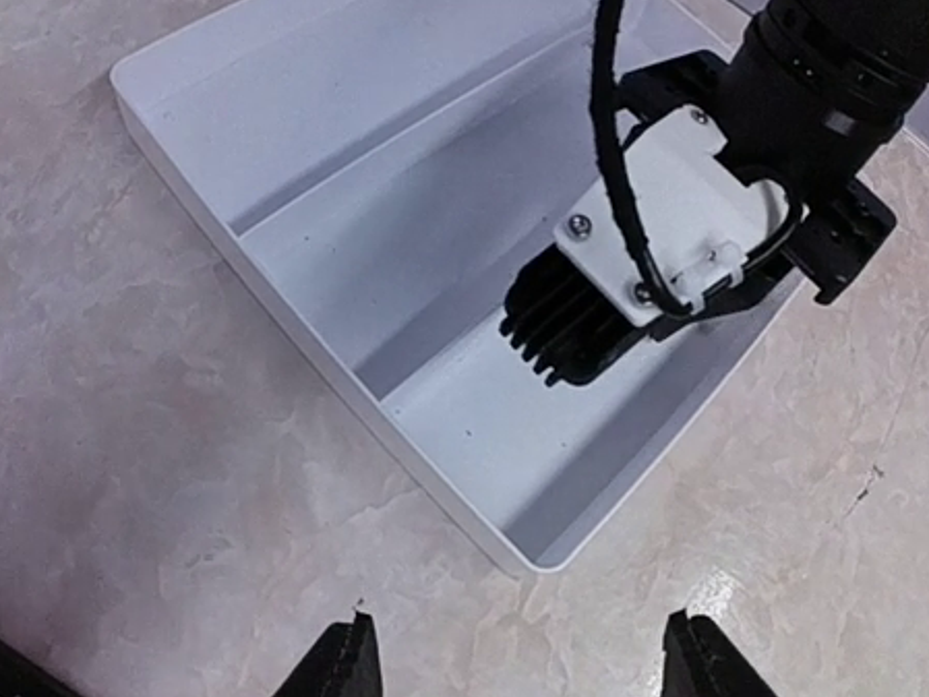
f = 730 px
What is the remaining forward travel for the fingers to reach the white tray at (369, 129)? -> I'd say 265 millimeters.
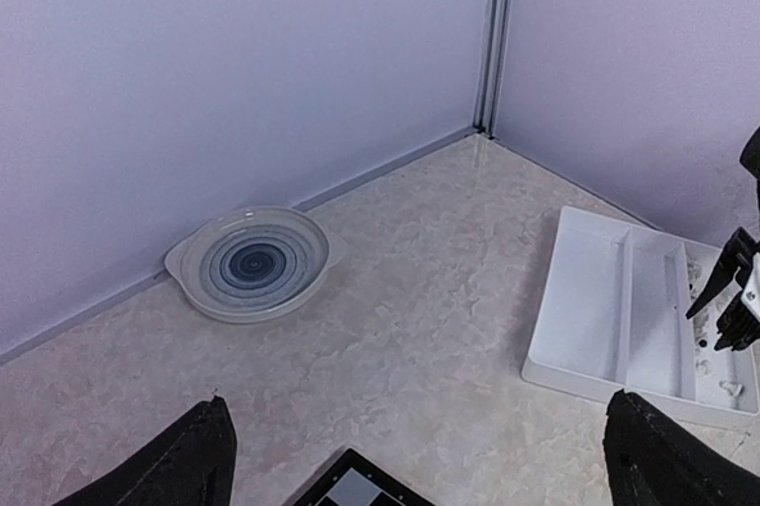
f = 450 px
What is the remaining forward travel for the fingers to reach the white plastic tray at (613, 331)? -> I'd say 290 millimeters.
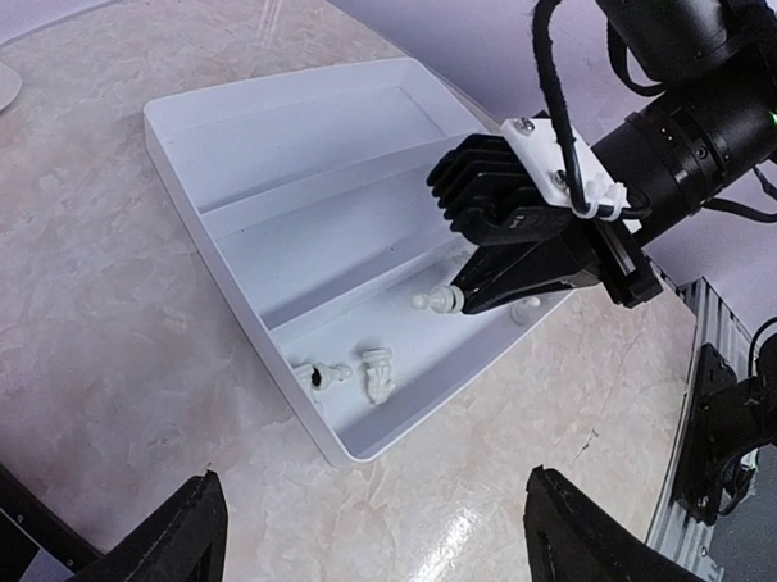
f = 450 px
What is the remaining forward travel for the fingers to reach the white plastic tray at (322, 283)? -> I'd say 192 millimeters.
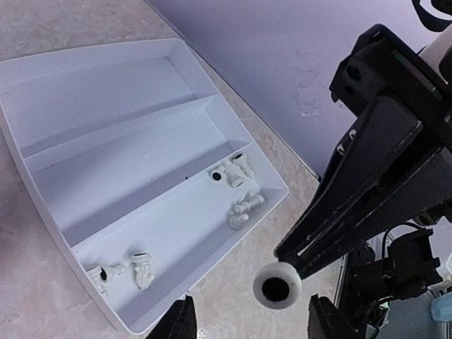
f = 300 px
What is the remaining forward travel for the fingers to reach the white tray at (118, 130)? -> I'd say 207 millimeters.
